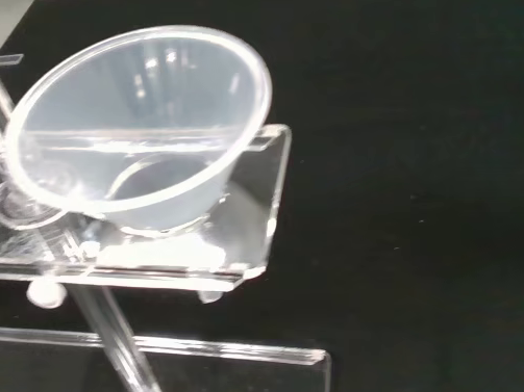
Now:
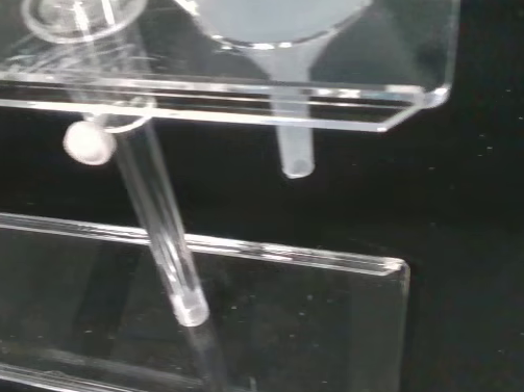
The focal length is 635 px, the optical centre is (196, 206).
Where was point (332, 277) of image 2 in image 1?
[269, 368]
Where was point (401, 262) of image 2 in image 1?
[324, 353]
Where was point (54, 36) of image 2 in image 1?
[16, 225]
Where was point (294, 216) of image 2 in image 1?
[239, 315]
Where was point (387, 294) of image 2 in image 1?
[312, 381]
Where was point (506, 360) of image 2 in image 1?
out of view
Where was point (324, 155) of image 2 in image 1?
hidden
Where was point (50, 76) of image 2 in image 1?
[12, 259]
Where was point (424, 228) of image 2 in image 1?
[345, 320]
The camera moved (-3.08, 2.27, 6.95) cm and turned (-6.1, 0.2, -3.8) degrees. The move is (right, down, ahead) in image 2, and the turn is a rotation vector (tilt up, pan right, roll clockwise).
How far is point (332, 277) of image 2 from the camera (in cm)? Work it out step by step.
In image 1: (269, 368)
Lens distortion: small
Corrected for the turn = (269, 368) rotated by (6.1, -0.2, 3.8) degrees = (257, 302)
Shift in x = 257 - 332 = -75 px
Pixels from centre = 257 - 196 = 61 px
Depth = (focal length * move right - pixels from centre * move ahead) / shift = (635 * (-3.08) - 61 * 6.95) / (-75) = (-1955.8 - 423.95) / (-75) = -2379.75 / (-75) = 31.7 cm
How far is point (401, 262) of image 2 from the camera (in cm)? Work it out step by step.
In image 1: (324, 353)
Lens distortion: small
Corrected for the turn = (324, 353) rotated by (6.1, -0.2, 3.8) degrees = (312, 291)
Shift in x = 312 - 401 = -89 px
Pixels from centre = 312 - 196 = 116 px
Depth = (focal length * move right - pixels from centre * move ahead) / shift = (635 * (-3.08) - 116 * 6.95) / (-89) = (-1955.8 - 806.2) / (-89) = -2762 / (-89) = 31.0 cm
